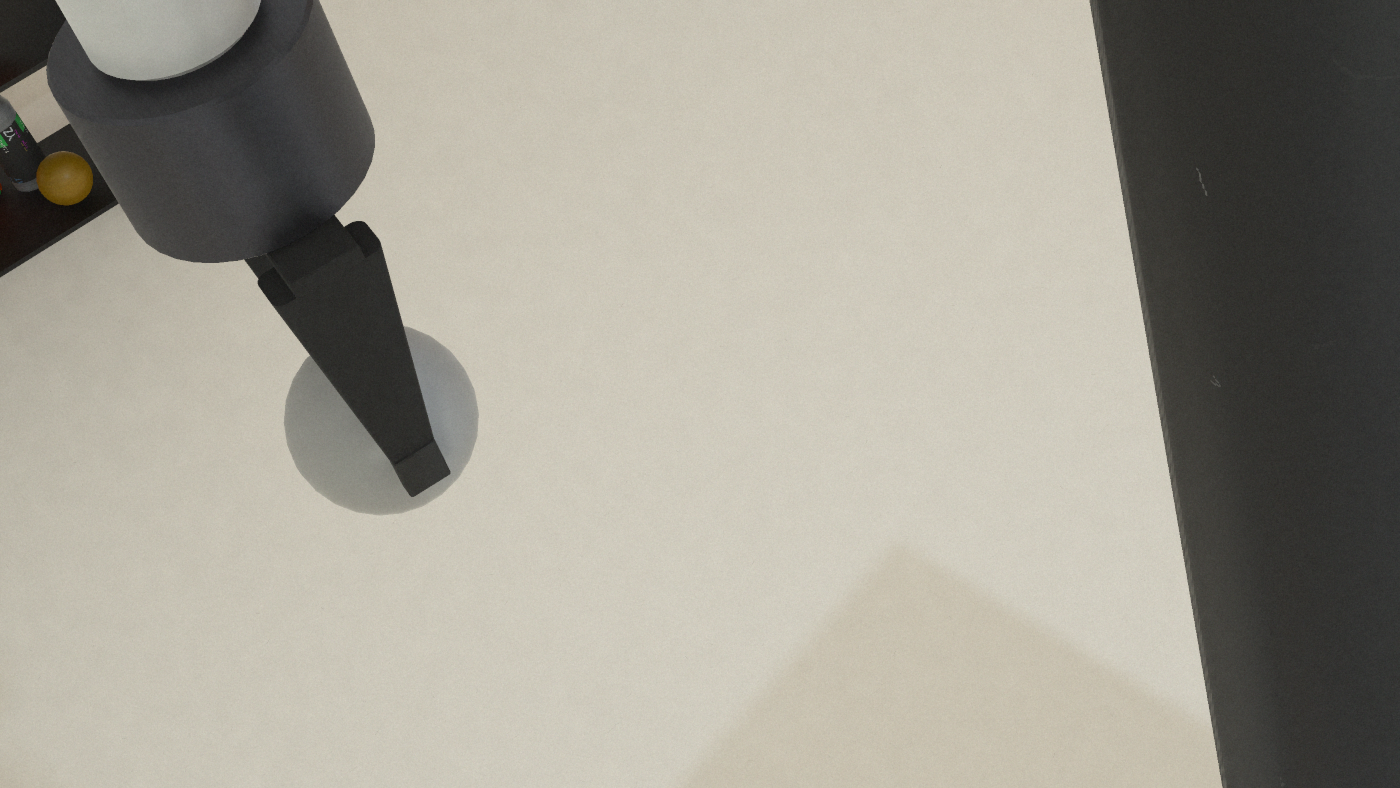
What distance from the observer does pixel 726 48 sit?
2.183m

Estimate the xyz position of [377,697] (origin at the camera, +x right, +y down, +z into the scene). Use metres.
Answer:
(-0.303, 0.285, 1.690)

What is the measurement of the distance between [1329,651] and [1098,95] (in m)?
1.817

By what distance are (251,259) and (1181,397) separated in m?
0.421

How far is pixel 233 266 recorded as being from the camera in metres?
2.124

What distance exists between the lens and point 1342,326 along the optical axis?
0.656 feet

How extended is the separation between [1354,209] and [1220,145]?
15 millimetres

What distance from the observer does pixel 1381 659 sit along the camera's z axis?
0.243m

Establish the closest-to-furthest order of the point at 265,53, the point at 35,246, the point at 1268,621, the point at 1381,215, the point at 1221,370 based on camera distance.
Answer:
the point at 1381,215
the point at 1221,370
the point at 1268,621
the point at 265,53
the point at 35,246

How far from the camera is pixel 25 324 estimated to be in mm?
2138

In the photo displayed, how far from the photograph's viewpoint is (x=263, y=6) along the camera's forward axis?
491 millimetres

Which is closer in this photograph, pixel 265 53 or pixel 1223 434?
pixel 1223 434

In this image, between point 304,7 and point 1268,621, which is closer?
point 1268,621

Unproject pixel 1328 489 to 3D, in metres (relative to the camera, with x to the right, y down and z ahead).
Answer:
(0.078, 0.012, 0.223)

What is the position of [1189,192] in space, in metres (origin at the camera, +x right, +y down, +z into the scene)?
(0.055, -0.023, 0.203)

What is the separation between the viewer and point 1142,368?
1.742m

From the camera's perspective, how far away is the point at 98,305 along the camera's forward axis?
6.993 ft

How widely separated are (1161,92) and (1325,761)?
12.5 cm

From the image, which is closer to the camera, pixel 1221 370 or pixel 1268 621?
pixel 1221 370

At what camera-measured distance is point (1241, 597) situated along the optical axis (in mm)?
257

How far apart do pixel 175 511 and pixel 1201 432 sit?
177.3cm

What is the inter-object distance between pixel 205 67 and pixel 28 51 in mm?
1779

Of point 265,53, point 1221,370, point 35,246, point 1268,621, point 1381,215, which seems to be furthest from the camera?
point 35,246
